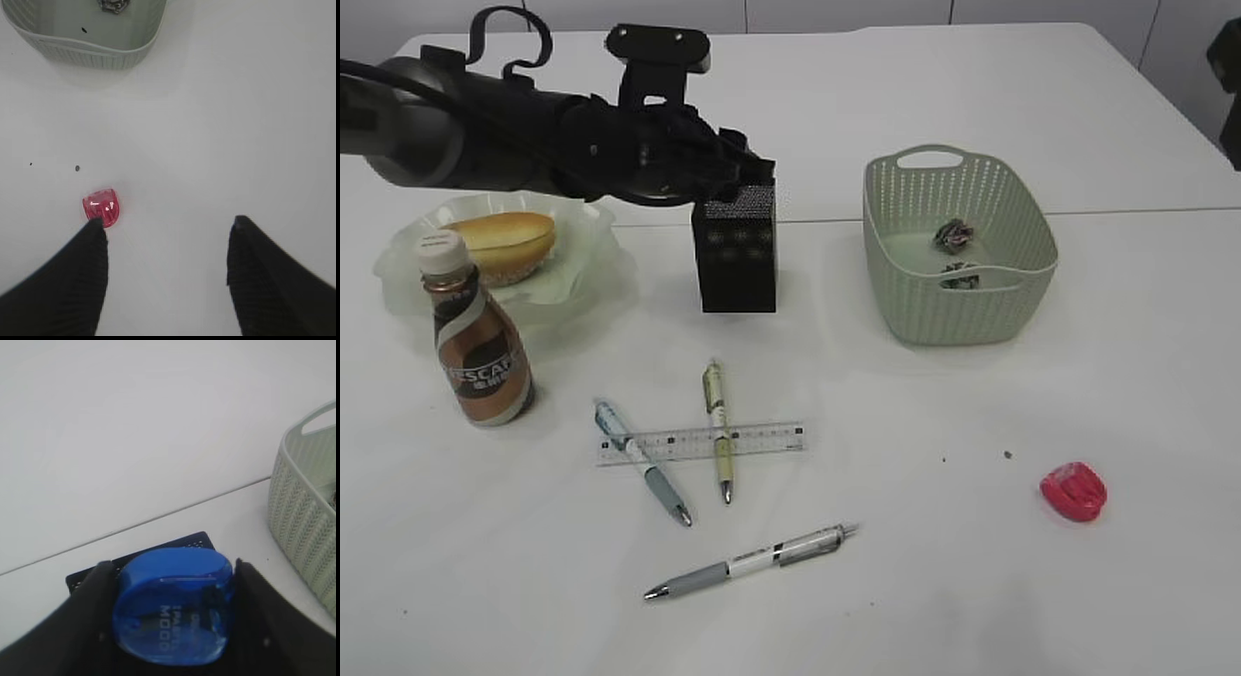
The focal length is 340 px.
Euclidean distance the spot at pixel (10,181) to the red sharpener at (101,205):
10.4 cm
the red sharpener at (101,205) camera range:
37.8 cm
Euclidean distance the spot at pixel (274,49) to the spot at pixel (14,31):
31.7 cm
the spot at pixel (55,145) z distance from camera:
39.2 cm
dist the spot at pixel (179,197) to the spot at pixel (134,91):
13.8 cm
